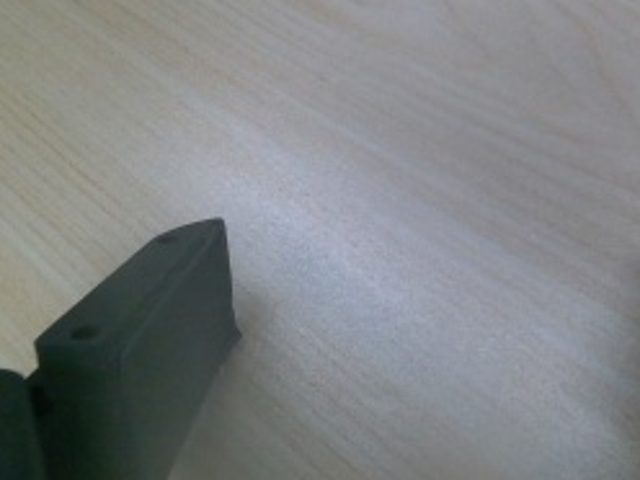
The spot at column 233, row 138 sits 4.9 inches from the camera.
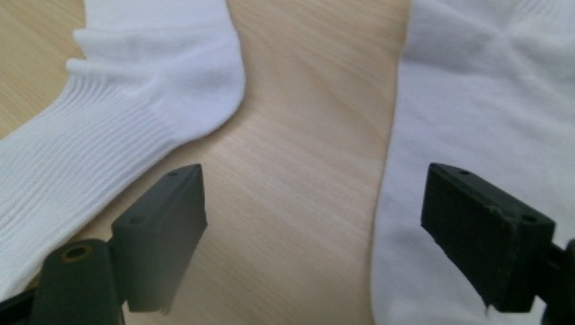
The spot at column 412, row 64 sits 5.8 inches from the camera.
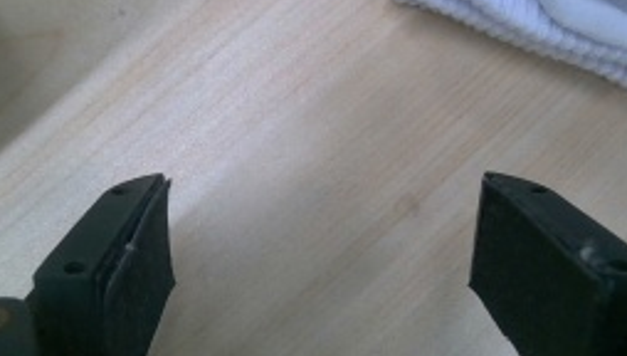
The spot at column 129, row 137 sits 4.9 inches from the camera.
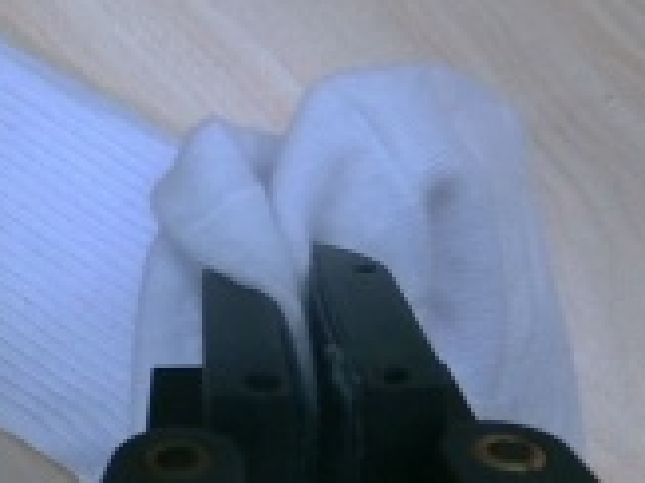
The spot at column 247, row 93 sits 7.9 inches from the camera.
